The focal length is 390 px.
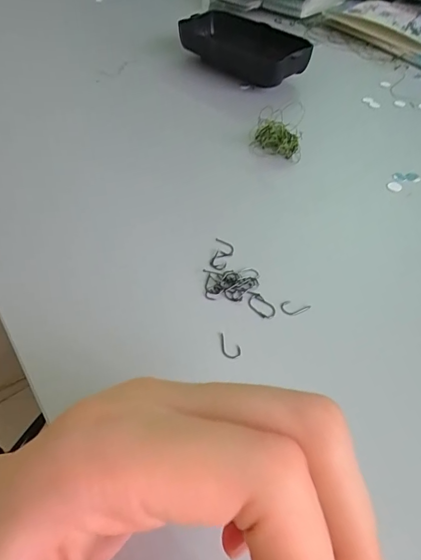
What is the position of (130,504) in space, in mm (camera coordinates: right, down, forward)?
(-14, 39, 66)

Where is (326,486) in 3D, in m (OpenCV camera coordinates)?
(0.022, 0.039, 0.072)

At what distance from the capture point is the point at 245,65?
0.32 meters

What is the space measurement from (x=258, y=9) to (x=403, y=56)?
6.03 inches

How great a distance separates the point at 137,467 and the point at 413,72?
369mm

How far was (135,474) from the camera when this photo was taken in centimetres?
6.5

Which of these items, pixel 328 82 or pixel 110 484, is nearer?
pixel 110 484

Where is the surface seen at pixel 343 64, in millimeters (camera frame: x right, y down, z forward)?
(110, -180, 330)

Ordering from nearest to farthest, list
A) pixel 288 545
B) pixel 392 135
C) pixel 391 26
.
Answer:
1. pixel 288 545
2. pixel 392 135
3. pixel 391 26

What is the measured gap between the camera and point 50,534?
6.7cm

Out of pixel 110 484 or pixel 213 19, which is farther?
pixel 213 19

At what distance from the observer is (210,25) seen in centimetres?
33.8

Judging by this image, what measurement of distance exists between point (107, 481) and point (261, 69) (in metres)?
0.31

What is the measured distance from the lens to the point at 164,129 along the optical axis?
1.372ft

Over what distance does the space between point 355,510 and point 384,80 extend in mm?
332

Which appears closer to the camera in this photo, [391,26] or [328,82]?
[328,82]

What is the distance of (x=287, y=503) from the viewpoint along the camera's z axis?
0.06 metres

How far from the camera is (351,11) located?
0.36 metres

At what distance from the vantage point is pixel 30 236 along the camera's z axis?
2.523ft

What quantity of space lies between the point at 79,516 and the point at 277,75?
305 mm

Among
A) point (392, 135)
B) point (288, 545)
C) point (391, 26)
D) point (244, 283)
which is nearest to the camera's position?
point (288, 545)

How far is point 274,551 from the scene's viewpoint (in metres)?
0.06

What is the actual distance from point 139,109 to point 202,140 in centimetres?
7.3
